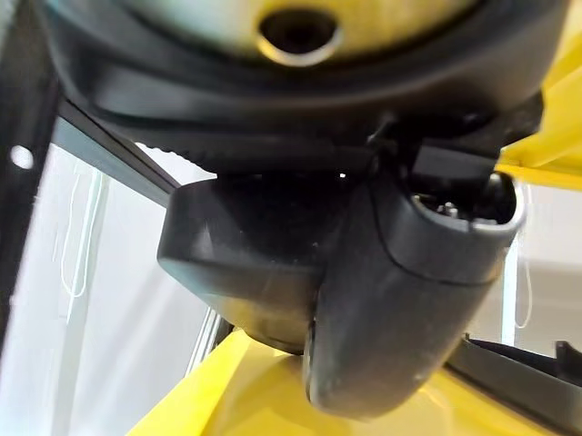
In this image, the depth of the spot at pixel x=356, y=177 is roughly 8 cm.
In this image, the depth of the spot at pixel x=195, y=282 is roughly 9 cm.
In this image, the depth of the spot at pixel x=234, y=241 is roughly 9 cm.
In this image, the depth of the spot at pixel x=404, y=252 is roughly 6 cm.
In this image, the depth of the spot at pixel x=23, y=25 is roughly 11 cm.
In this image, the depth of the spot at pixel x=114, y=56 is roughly 5 cm.
